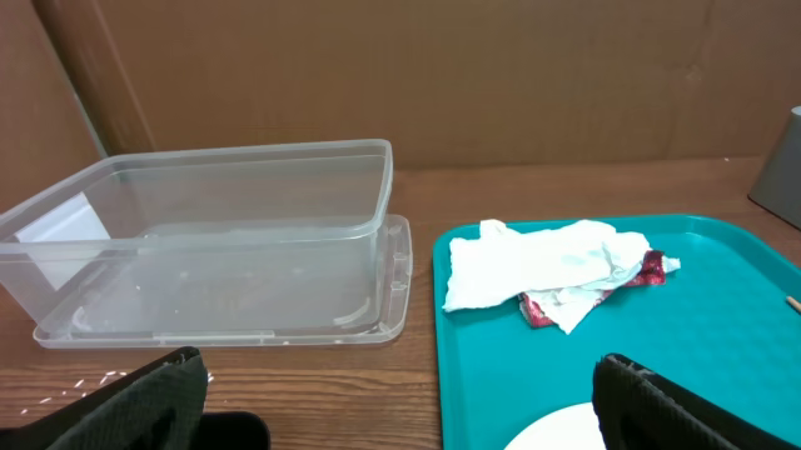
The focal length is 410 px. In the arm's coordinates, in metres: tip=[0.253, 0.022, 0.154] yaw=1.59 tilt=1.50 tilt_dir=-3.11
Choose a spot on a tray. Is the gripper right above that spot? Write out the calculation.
Tray: at (707, 329)
Where the gripper would land: below the picture
Gap right in the picture ≈ 0.221 m
Gap up in the picture ≈ 0.160 m
Picture right, in the arm's axes = (cos(yaw), sin(yaw)) = (cos(1.59), sin(1.59)) = (-0.019, 1.000)
Picture up, in the arm's axes = (-sin(yaw), cos(yaw)) = (-1.000, -0.019)
Move = gap right × picture right + gap up × picture up = 0.221 × (-0.019, 1.000) + 0.160 × (-1.000, -0.019) = (-0.164, 0.218) m
Goal = tip + move = (0.253, 0.022) + (-0.164, 0.218) = (0.089, 0.240) m
Length of the move = √((-0.164)² + 0.218²) = 0.273 m
Lined up (within 0.02 m)? 0.273 ≥ 0.02, so no
